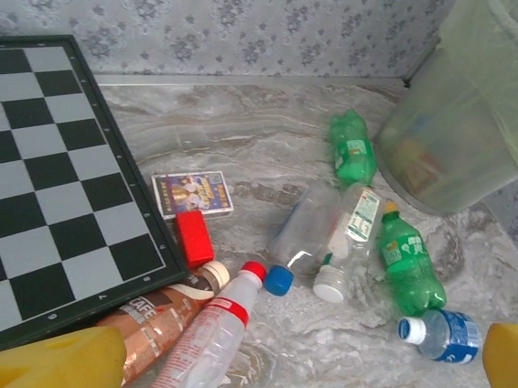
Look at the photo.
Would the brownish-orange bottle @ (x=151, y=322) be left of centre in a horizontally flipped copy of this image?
no
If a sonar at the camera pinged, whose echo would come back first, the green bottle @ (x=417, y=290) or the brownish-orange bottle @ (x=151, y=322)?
the brownish-orange bottle
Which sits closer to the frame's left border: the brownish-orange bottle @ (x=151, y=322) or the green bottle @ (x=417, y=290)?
the brownish-orange bottle
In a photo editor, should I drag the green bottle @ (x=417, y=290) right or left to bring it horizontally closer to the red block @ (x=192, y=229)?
left
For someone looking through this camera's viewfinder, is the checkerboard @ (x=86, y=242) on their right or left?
left
